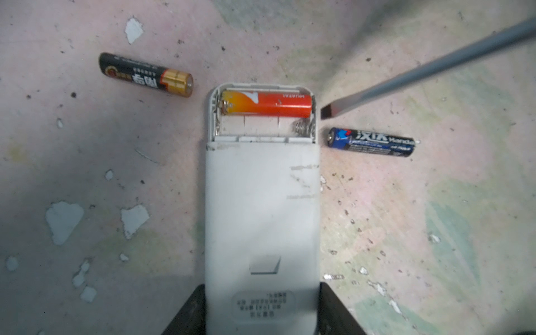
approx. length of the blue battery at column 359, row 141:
4 centimeters.
